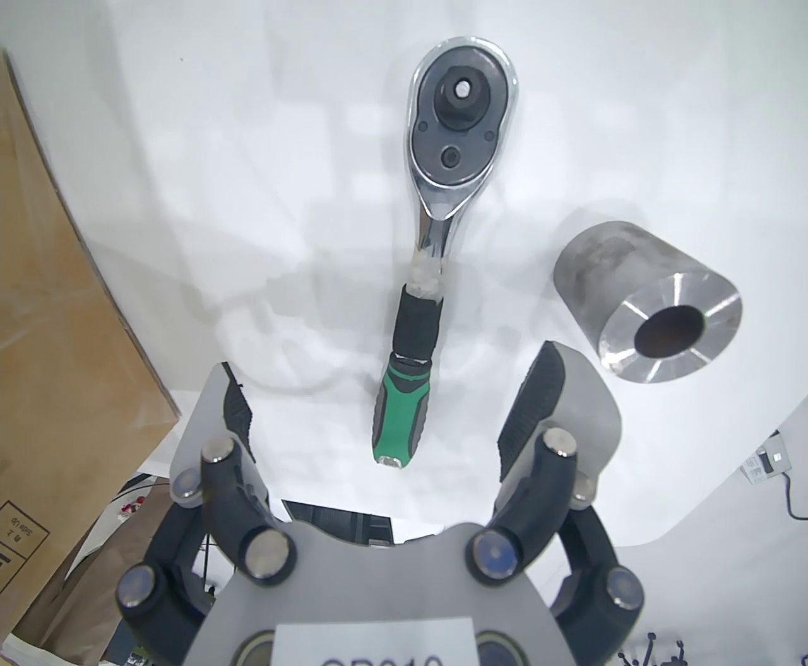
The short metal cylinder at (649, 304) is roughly 4.1 centimetres across.
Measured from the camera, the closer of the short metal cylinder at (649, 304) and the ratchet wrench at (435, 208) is the short metal cylinder.
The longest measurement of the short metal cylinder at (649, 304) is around 5.9 centimetres.
